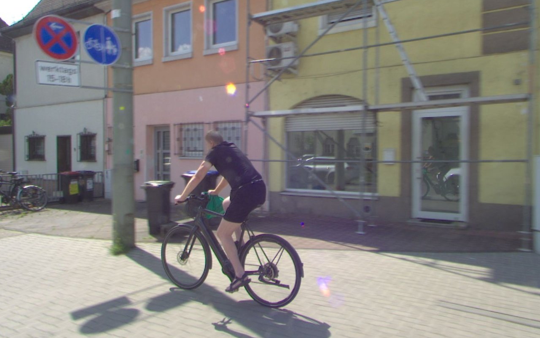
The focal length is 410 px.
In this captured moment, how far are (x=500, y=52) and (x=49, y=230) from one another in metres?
9.25

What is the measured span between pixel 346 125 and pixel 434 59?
2.24 m

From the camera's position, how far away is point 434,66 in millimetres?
8073

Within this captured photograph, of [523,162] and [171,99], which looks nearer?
[523,162]

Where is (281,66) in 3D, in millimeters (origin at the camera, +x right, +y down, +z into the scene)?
(275, -2277, 9532)

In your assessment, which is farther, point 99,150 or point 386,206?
point 99,150

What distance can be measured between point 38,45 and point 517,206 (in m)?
8.07

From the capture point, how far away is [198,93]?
11.4m

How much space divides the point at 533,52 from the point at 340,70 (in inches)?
154

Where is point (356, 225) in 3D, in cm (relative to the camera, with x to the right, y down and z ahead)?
(174, 108, 835)

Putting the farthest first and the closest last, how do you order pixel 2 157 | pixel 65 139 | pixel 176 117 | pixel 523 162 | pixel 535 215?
pixel 2 157 → pixel 65 139 → pixel 176 117 → pixel 535 215 → pixel 523 162

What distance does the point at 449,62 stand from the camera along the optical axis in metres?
7.94

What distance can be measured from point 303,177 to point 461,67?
522 cm

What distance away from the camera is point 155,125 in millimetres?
12705

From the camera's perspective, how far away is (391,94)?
8558 millimetres

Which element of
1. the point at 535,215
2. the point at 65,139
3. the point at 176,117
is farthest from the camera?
the point at 65,139

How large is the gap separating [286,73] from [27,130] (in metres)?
11.9

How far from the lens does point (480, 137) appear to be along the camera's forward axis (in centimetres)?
769

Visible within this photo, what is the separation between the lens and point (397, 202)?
855 centimetres

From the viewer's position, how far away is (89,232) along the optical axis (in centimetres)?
798

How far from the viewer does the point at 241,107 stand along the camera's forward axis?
420 inches

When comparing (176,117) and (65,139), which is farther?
(65,139)

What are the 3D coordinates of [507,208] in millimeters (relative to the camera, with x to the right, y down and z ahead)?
(4289, 676, 7482)
